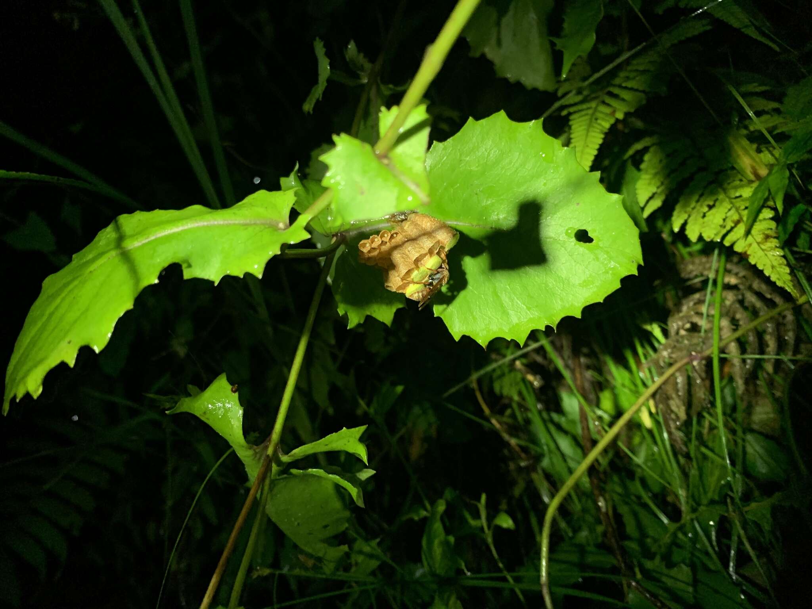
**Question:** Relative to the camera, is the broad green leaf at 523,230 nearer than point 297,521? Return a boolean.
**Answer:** True

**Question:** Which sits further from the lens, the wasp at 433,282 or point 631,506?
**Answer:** Point 631,506.

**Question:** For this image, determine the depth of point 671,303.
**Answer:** 29.1 cm.

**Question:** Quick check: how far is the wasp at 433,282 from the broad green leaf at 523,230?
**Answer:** 4.1 cm.

